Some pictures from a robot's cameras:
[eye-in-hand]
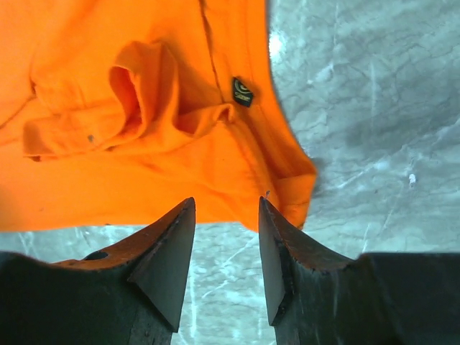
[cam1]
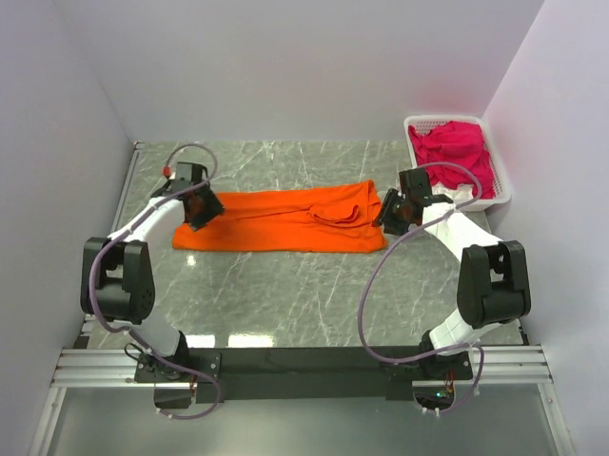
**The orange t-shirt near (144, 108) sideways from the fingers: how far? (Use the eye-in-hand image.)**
Left by 0.052 m.

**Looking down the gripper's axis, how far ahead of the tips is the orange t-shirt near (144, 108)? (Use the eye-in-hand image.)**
0.062 m.

